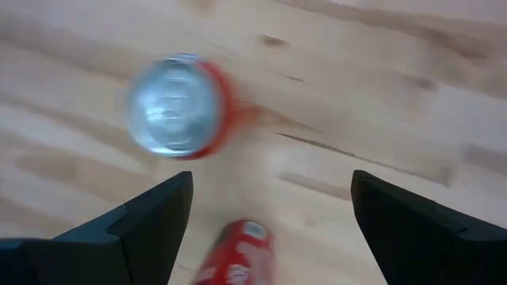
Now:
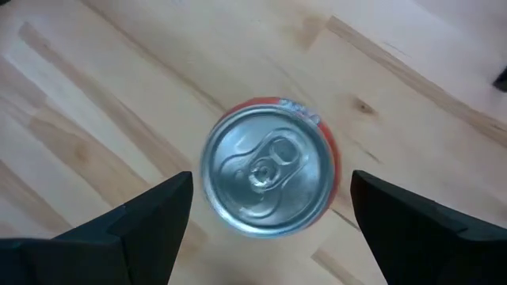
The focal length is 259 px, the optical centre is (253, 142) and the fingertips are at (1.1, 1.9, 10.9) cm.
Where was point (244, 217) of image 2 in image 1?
[178, 147]
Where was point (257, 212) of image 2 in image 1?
[183, 140]
